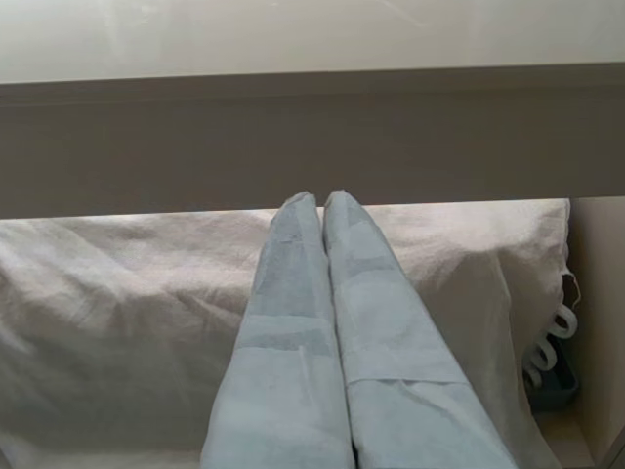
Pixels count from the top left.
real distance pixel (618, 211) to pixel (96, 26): 51.9 centimetres
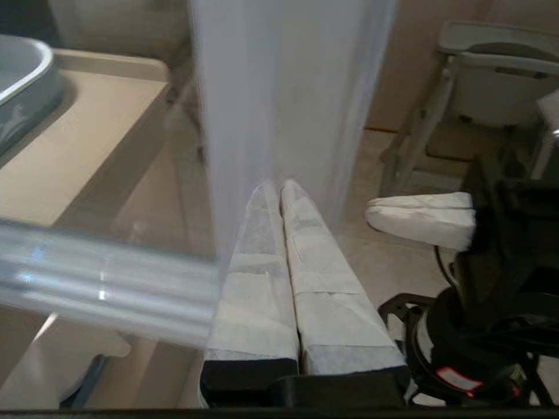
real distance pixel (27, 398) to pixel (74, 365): 9.2 centimetres
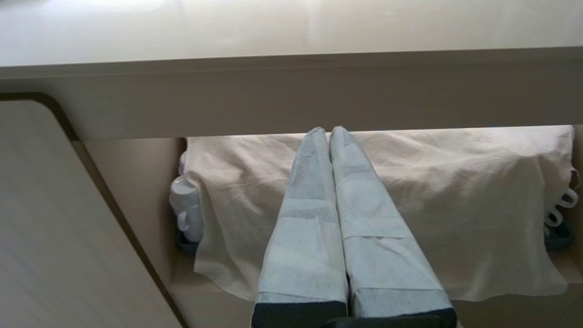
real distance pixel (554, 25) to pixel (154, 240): 65.0 centimetres
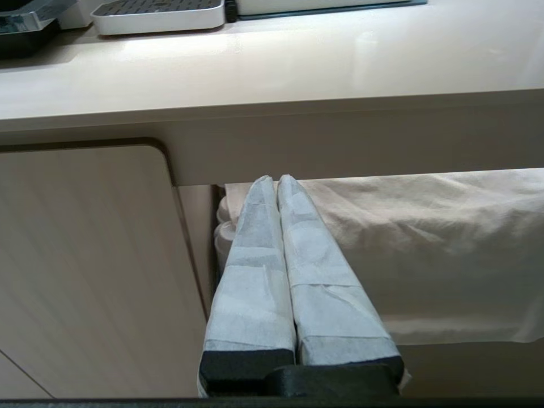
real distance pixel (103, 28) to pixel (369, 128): 39.3 centimetres
